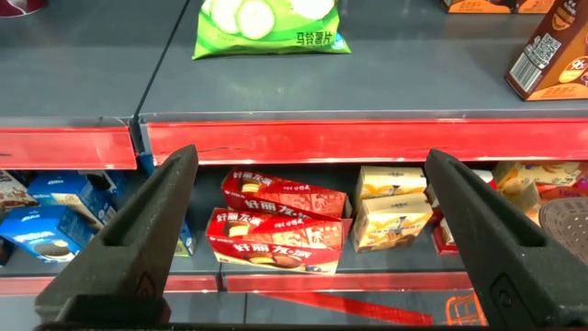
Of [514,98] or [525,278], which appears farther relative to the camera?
[514,98]

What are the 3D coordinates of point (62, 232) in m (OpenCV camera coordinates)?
(-0.411, 0.119, 0.531)

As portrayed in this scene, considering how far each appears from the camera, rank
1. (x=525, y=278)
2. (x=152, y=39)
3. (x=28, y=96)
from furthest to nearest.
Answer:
(x=152, y=39) > (x=28, y=96) > (x=525, y=278)

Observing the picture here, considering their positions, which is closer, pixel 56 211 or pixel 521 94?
pixel 521 94

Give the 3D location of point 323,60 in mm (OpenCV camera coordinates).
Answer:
(36, -120, 341)

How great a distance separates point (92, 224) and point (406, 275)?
64.4 cm

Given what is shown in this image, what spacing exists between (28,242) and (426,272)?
746 millimetres

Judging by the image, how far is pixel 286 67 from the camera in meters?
0.329

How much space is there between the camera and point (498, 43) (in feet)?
1.248

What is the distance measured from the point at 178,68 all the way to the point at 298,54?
0.439ft

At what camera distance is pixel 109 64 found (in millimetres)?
325

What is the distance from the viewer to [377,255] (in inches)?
23.90

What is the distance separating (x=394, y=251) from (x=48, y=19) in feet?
2.248

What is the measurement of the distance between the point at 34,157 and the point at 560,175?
31.85 inches

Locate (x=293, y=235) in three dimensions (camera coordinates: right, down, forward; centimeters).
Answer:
(0.2, 11.9, 50.5)

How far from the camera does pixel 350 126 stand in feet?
0.944

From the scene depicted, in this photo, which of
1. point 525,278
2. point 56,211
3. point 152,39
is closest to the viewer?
point 525,278

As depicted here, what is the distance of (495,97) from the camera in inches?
12.06

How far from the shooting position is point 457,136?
0.302m

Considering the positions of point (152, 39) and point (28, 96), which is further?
point (152, 39)

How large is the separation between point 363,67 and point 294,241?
0.988 ft

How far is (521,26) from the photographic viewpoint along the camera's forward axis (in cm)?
41.2

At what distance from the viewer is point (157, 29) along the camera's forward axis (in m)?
0.383
